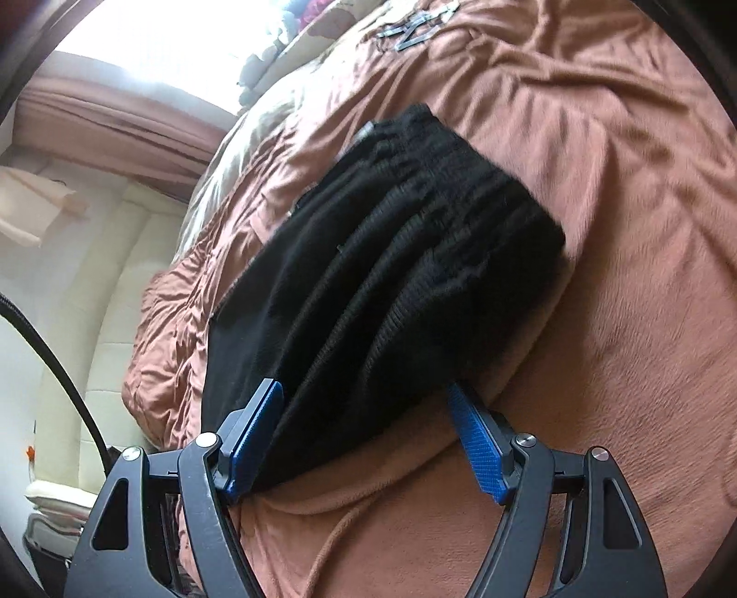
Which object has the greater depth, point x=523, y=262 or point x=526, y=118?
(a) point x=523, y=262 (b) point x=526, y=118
(b)
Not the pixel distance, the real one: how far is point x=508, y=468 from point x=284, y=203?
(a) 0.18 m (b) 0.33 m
(b)
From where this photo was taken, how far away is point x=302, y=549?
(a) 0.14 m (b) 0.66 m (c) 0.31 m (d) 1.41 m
(a)
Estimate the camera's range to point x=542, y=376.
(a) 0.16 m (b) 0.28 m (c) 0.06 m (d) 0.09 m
(d)
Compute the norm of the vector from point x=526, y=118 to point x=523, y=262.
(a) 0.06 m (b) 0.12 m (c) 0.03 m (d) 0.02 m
(b)
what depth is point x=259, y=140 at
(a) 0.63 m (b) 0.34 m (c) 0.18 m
(a)
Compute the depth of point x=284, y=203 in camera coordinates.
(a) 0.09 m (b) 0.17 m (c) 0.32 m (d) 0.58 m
(c)
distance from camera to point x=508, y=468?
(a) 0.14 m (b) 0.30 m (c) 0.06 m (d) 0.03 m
(c)
